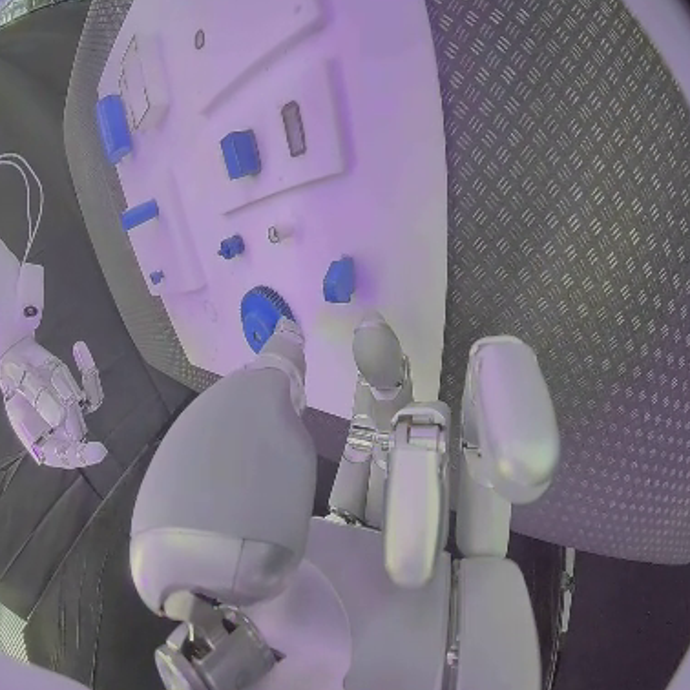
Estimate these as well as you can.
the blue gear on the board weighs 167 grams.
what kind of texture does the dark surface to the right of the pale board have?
raised diamond-plate style dashes
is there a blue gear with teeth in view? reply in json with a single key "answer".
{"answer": "yes"}
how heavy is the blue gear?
167 grams
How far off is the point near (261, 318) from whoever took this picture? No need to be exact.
7 inches
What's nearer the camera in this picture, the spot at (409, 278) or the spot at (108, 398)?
The spot at (409, 278)
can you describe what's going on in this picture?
a pale robot hand is reaching over a light board with several blue parts on it, including a toothed gear and some blocks. the board sits on a dark textured surface, and another robot hand is visible off to the left. everything has a purplish tint.
